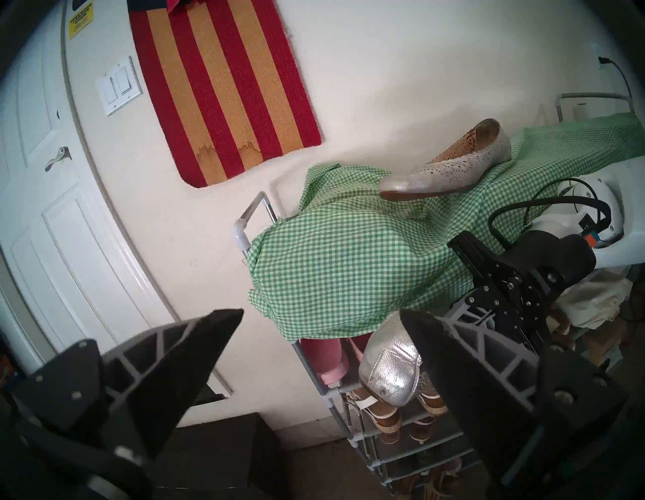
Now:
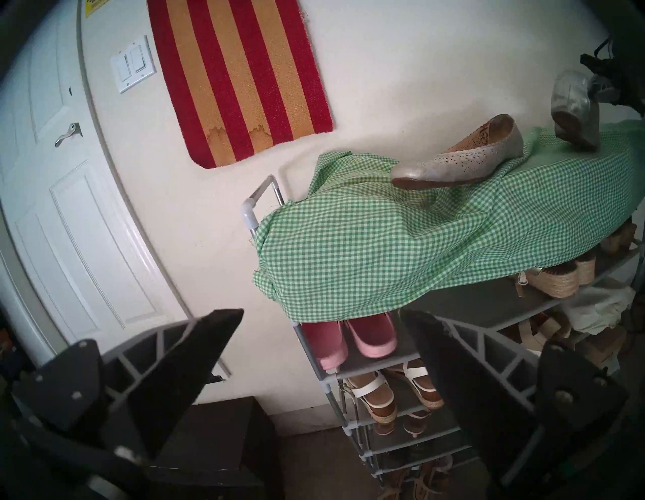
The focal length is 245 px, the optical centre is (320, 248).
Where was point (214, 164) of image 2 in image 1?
[205, 183]
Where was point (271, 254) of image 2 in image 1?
[264, 274]
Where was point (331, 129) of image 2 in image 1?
[319, 143]
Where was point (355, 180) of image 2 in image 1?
[344, 195]
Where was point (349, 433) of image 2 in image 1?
[355, 444]
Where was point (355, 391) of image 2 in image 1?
[359, 403]
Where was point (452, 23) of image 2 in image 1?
[434, 29]
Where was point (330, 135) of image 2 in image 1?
[318, 148]
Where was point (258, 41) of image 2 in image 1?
[242, 59]
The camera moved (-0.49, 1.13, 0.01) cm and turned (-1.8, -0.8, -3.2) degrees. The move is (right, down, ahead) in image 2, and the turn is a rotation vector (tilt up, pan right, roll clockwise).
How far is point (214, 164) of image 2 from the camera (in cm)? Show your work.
Match in image 1: (205, 183)
Lens distortion: small
Without the rotation = (205, 183) rotated by (1.8, 0.8, 3.2) degrees = (212, 169)
Parallax in y = 169 - 164 = 5 px, too small to triangulate
Depth ~ 55.1 cm
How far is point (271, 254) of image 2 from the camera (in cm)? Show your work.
Match in image 1: (264, 274)
Lens distortion: small
Without the rotation = (264, 274) rotated by (1.8, 0.8, 3.2) degrees = (267, 263)
Parallax in y = 263 - 254 = 9 px, too small to triangulate
Depth ~ 29.9 cm
